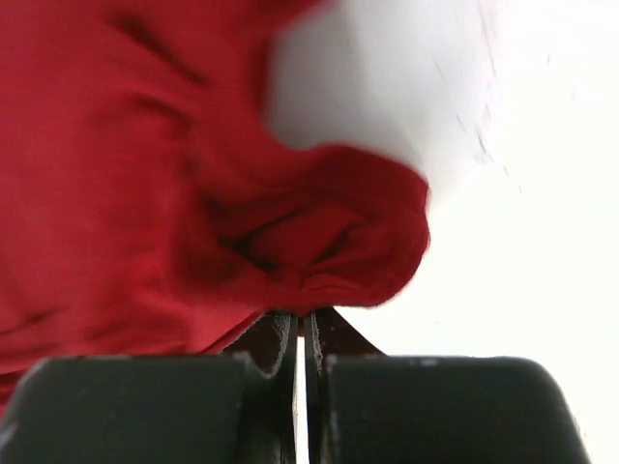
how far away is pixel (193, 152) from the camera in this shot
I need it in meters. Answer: approximately 0.163 meters
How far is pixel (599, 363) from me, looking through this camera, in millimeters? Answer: approximately 158 millimeters
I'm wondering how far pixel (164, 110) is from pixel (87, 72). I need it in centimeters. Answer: approximately 4.3 centimeters
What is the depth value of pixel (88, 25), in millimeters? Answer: approximately 157 millimeters
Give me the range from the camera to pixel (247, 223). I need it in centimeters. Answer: approximately 16.6 centimeters
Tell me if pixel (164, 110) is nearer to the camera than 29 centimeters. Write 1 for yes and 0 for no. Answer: 1
